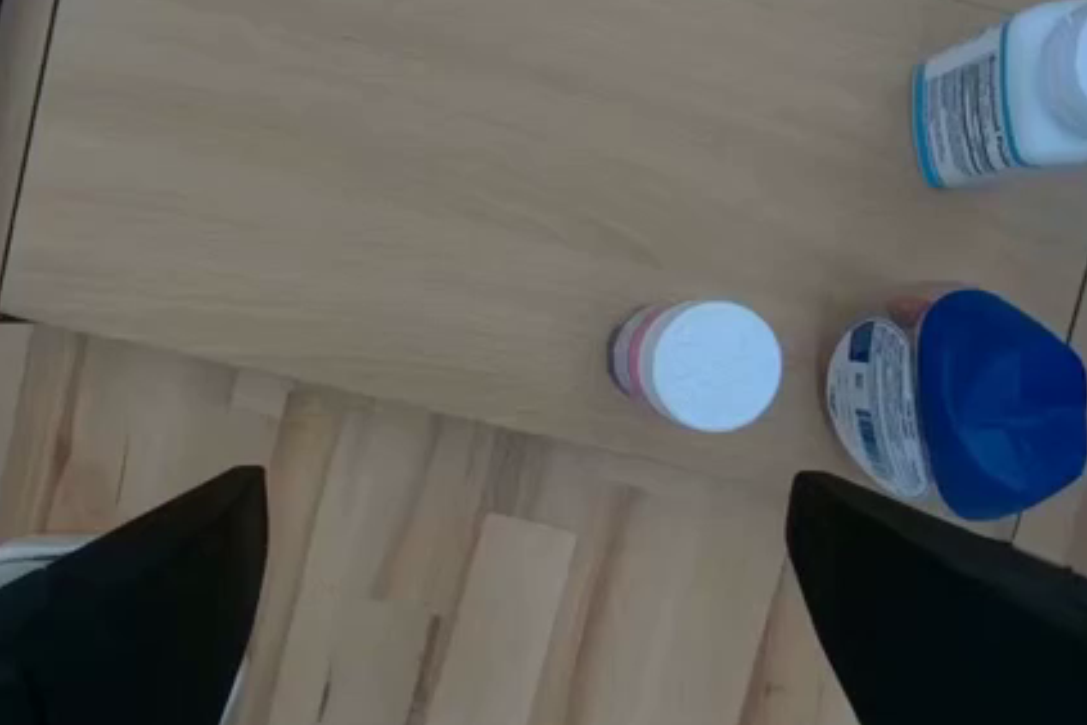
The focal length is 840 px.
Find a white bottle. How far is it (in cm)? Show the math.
Position in the image: (1044, 93)
Endpoints: (1045, 3), (1076, 162)
Span in the image = sqrt((1076 - 1045)**2 + (162 - 3)**2) = 162 px
Physical span ~ 4.8 cm
Distance = focal length * physical span / span in the image = 840 * 4.8 / 162 = 24.9 cm
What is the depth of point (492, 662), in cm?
37.2
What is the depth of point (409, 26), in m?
0.307
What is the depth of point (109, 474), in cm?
36.2
